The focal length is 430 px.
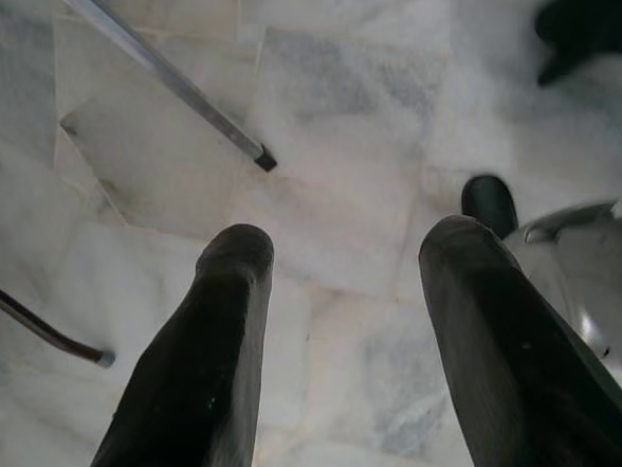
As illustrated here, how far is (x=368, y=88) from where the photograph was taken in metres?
0.582

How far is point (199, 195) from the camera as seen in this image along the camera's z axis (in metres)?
0.645

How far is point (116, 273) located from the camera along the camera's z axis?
696 millimetres

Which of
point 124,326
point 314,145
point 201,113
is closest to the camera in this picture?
point 201,113

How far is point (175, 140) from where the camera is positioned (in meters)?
0.640

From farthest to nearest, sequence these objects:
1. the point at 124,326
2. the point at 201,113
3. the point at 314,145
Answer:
1. the point at 124,326
2. the point at 314,145
3. the point at 201,113

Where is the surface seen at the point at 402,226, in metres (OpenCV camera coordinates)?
(0.129, -0.010, 0.599)

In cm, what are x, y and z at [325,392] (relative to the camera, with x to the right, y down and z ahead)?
(2.2, 24.7, 65.9)

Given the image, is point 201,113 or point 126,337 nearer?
point 201,113

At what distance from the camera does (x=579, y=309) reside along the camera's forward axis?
259mm

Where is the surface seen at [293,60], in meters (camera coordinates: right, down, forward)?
(-0.025, -0.244, 0.595)

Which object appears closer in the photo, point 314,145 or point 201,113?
point 201,113

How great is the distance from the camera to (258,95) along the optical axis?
1.999 feet

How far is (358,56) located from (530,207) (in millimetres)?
311

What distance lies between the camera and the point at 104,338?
0.727 metres

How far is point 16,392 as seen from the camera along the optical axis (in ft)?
2.667

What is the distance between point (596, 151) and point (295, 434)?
600 mm

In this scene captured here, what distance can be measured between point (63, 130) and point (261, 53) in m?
0.348

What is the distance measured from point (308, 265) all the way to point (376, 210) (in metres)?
0.128

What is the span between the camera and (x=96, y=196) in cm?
68.2

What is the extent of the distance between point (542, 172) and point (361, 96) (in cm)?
26.2

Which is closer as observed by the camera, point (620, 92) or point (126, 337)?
point (620, 92)

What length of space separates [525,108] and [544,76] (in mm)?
45
